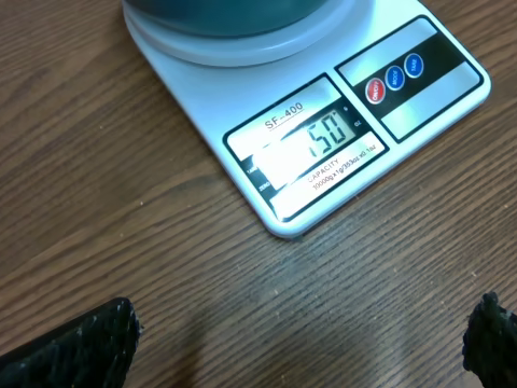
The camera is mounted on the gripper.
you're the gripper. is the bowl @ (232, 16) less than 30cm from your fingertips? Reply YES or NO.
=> YES
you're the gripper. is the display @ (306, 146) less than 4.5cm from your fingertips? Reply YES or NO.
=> NO
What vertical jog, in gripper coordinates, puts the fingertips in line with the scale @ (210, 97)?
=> up by 3.7cm
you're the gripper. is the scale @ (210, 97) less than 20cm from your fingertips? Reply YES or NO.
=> YES
